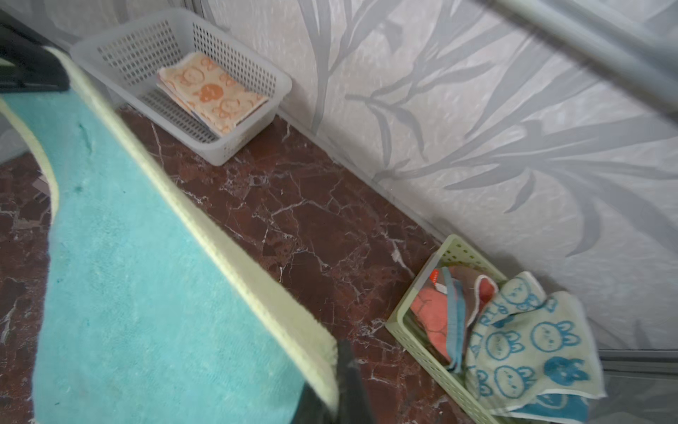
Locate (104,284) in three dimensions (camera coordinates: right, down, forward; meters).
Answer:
(-0.151, 0.045, 0.160)

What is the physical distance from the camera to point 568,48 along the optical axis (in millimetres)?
286

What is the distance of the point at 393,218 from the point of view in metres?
0.552

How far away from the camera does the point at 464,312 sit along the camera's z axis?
409 millimetres

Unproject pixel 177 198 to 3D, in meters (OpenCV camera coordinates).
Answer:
(-0.071, -0.006, 0.111)

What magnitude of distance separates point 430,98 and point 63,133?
45.3 cm

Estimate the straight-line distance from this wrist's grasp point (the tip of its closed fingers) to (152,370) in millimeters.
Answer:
145

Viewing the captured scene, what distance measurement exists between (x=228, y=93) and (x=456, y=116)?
49.4cm

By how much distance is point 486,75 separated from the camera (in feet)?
1.143

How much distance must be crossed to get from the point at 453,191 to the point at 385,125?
192 millimetres

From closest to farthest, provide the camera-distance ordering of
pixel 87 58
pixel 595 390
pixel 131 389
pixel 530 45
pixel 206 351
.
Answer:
1. pixel 206 351
2. pixel 131 389
3. pixel 530 45
4. pixel 595 390
5. pixel 87 58

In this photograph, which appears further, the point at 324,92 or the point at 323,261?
the point at 324,92

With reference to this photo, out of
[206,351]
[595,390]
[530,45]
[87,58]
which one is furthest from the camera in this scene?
[87,58]

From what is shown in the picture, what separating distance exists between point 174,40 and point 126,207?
25.25 inches

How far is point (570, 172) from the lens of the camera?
36.1 centimetres

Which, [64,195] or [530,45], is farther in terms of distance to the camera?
[530,45]

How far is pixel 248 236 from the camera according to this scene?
0.469m

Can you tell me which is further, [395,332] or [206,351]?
[395,332]

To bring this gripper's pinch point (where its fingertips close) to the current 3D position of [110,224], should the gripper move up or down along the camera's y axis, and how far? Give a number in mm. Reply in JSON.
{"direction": "up", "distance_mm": 44}

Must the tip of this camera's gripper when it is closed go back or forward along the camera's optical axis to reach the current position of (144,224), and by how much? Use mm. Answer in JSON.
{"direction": "forward", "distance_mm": 50}

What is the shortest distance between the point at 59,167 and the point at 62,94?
0.042 metres

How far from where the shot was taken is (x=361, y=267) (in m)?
0.487

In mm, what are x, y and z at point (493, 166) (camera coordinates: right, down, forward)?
(289, -77, 423)

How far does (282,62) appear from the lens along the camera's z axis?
56.1cm

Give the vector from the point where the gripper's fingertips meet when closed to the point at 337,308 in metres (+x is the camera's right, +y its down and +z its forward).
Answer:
(0.015, 0.114, 0.349)

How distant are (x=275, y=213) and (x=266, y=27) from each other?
38.6cm

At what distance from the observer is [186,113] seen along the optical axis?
0.560m
